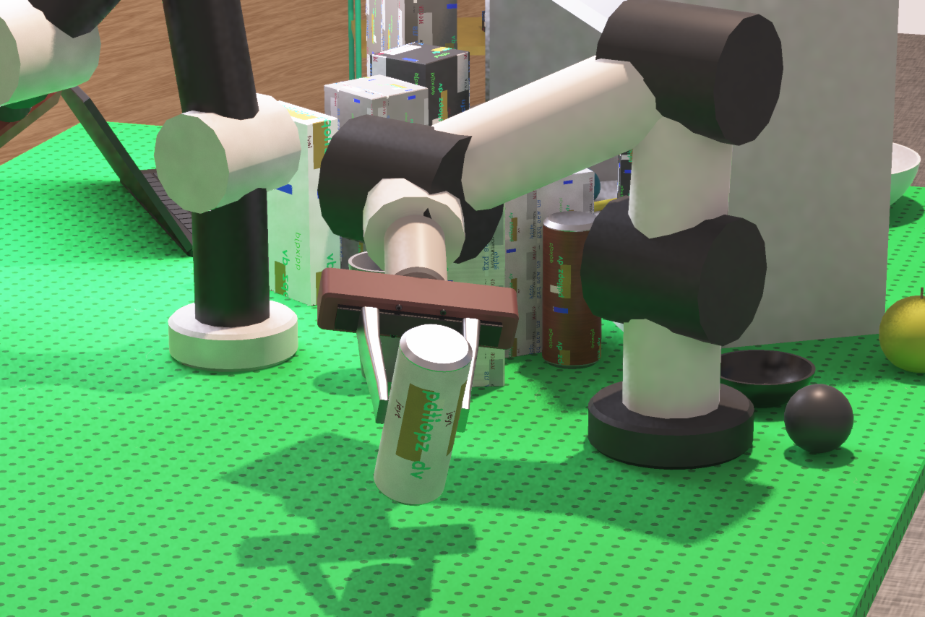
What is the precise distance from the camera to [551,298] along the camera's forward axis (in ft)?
8.199

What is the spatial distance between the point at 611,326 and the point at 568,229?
187 mm

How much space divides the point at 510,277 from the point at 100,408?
38.6cm

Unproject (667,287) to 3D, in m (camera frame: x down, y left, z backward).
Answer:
(-0.016, -0.163, -2.238)

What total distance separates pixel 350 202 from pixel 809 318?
52.8 centimetres

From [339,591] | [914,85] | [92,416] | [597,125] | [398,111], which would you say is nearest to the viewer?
[339,591]

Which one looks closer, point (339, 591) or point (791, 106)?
point (339, 591)

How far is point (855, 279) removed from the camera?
101.75 inches

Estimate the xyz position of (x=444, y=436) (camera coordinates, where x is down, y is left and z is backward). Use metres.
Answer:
(0.093, 0.013, -2.036)

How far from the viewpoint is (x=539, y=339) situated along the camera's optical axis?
2.553m

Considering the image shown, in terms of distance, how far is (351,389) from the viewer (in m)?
2.467

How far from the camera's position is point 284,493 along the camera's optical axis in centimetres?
223.2

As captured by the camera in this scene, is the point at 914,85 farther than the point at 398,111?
Yes

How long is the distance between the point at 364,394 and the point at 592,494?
303 millimetres

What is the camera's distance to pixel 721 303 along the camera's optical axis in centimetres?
225.3

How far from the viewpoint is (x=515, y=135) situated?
2235 millimetres

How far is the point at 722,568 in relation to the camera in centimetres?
208.6
